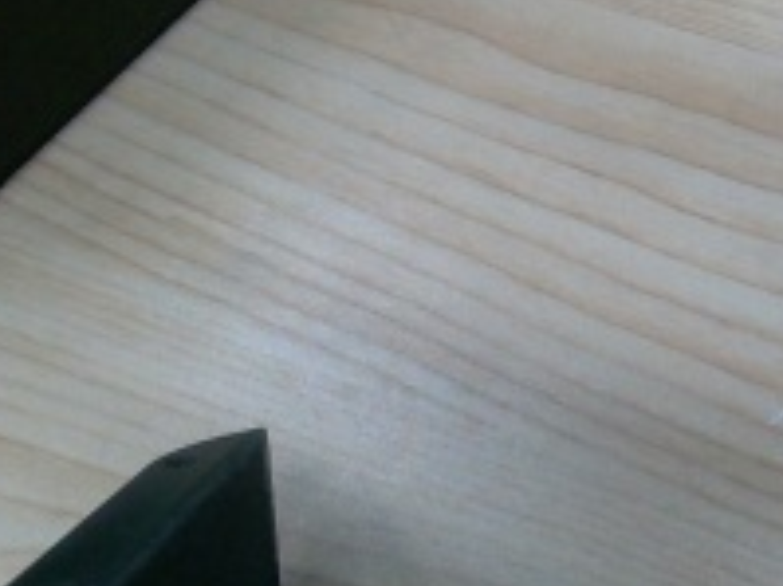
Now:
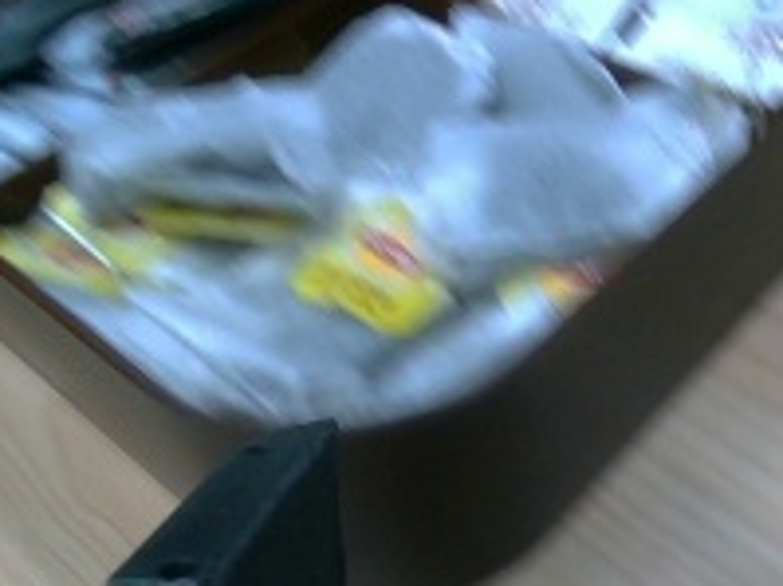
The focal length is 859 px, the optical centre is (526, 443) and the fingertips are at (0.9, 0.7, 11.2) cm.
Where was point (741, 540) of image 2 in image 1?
[235, 176]
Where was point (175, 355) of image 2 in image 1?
out of view
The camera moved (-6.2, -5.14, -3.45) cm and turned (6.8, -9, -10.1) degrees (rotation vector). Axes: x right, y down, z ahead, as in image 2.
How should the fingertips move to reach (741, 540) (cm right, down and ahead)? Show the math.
Match in image 1: (235, 176)
Lens distortion: small
Without the rotation = (235, 176) rotated by (-6.8, 9, 10.1) degrees = (424, 259)
Parallax in x = 424 - 741 = -317 px
Pixels from centre = 424 - 526 = -102 px
Depth = (focal length × move right - pixels from centre × move ahead) / parallax = (859 × (-6.2) - (-102) × (-3.45)) / (-317) = (-5325.8 - 351.9) / (-317) = -5677.7 / (-317) = 17.9 cm
Right of the camera = (x - centre x) × depth / focal length = (741 - 526) × 17.9 / 859 = 4.5 cm
Down from the camera = (y - centre y) × depth / focal length = (540 - 443) × 17.9 / 859 = 2.0 cm
From the fingertips = (right, down, depth) - fingertips = (4.5, 2.0, 17.9) - (0.9, 0.7, 11.2) = (3.6, 1.3, 6.7) cm
Between the fingers? no
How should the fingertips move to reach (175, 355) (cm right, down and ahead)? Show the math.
Match in image 1: out of view, so can't triangulate
Depth by eye ≈ 14.9 cm
Right of the camera = (x - centre x) × depth / focal length = (175 - 526) × 14.9 / 859 = -6.1 cm
Down from the camera = (y - centre y) × depth / focal length = (355 - 443) × 14.9 / 859 = -1.5 cm
From the fingertips = (right, down, depth) - fingertips = (-6.1, -1.5, 14.9) - (0.9, 0.7, 11.2) = (-7.0, -2.2, 3.7) cm
Between the fingers? no
